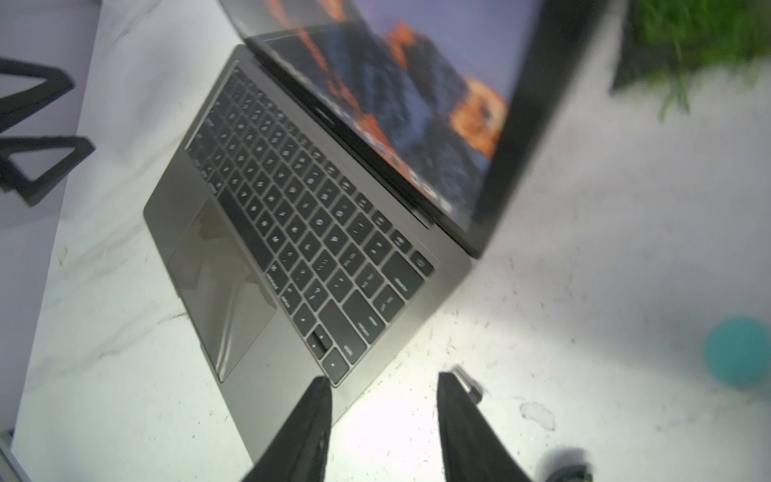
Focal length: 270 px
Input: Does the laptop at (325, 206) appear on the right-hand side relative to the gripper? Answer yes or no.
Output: no
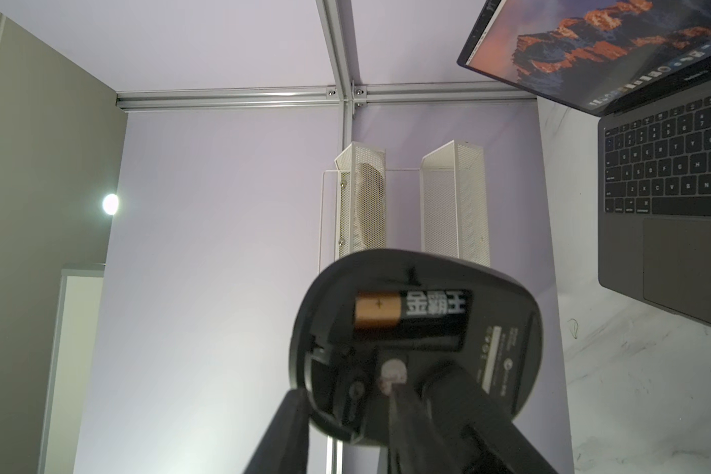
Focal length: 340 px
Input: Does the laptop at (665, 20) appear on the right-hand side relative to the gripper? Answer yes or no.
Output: yes
